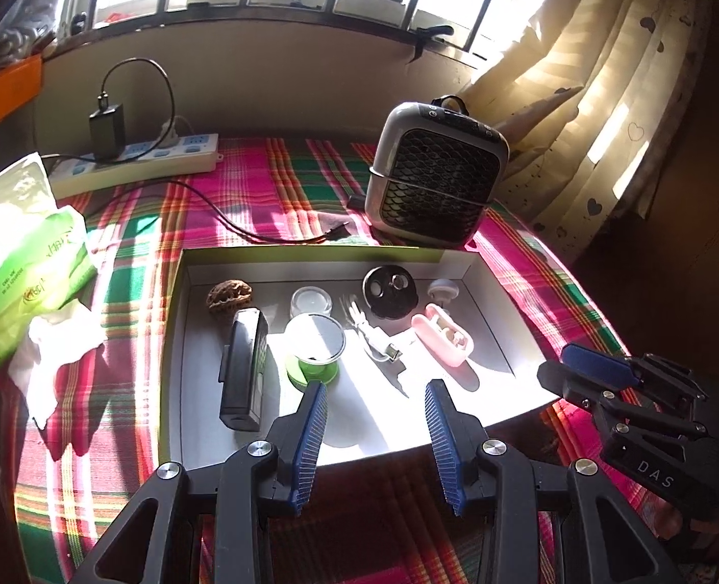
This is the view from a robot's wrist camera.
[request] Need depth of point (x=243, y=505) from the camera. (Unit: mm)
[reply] Around 55 mm.
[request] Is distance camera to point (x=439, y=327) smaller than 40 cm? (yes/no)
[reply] yes
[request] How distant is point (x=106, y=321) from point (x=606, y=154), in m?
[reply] It's about 0.983 m.
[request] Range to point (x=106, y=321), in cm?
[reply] Roughly 17.0 cm.
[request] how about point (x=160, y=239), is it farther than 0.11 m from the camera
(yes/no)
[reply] yes
